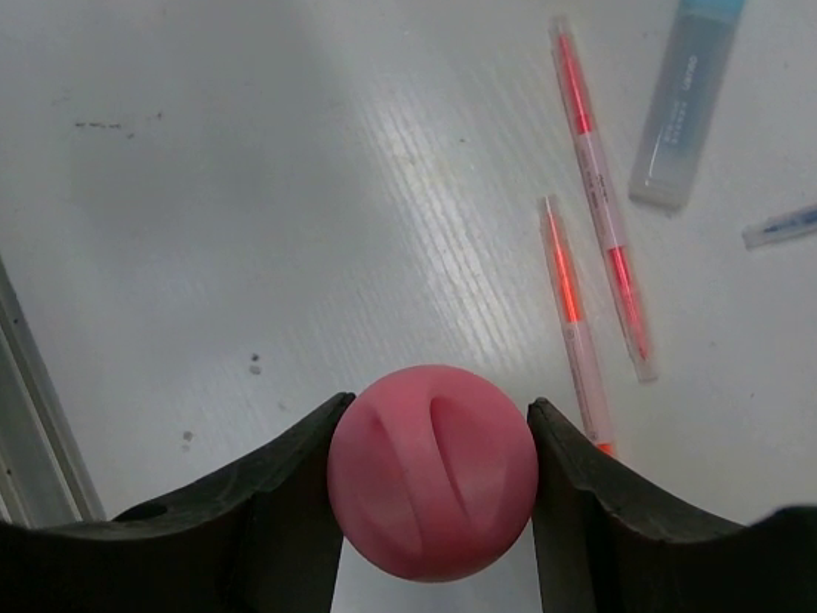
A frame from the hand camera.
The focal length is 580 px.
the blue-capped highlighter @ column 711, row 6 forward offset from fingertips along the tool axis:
6 inches
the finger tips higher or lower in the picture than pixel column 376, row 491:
higher
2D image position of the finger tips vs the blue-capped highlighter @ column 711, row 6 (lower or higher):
lower
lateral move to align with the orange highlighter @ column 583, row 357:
2 inches to the right
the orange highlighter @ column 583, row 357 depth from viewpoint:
9 inches
